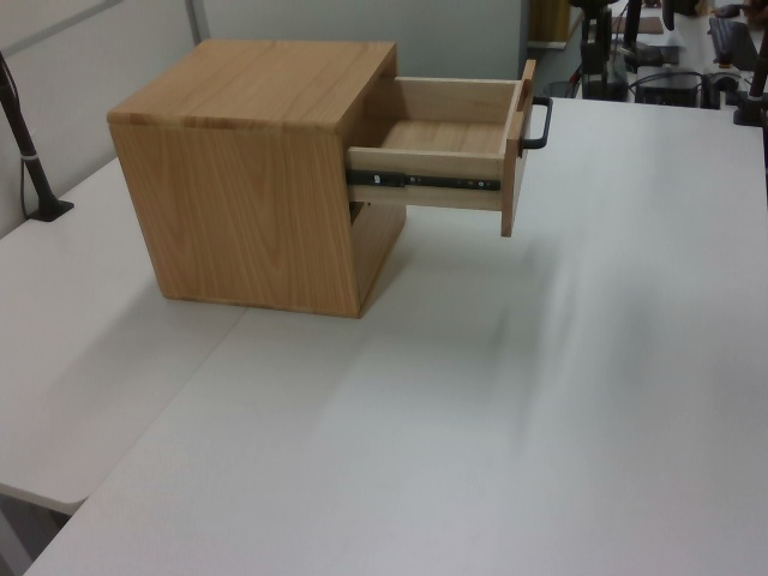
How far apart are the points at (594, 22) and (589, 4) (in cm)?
2.4
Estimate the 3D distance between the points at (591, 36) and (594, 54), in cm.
2.4
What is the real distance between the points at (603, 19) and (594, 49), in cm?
4.8
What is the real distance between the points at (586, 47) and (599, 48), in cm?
1.7
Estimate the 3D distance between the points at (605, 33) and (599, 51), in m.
0.041
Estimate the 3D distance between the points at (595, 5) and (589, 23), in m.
0.024
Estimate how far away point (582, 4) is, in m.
0.944
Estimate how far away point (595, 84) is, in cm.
101.2
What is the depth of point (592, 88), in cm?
101.7
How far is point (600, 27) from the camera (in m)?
0.950
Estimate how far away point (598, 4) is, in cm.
93.7
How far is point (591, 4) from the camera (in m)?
0.939
